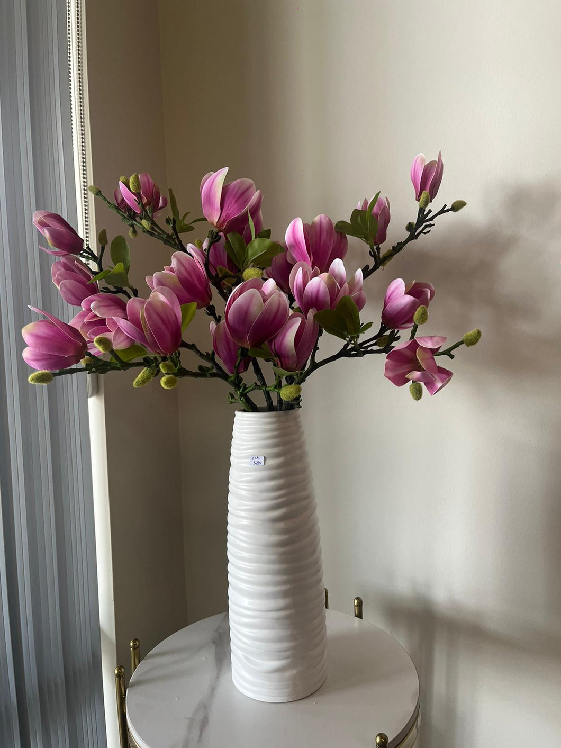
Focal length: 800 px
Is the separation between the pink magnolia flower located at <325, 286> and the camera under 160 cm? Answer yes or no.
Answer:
Yes
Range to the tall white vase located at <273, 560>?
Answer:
109.0 cm
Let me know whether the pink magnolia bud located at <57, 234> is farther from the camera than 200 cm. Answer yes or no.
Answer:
No
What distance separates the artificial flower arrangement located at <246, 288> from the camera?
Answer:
98.6 cm
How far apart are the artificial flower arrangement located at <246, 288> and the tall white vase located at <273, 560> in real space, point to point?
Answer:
37.4 cm
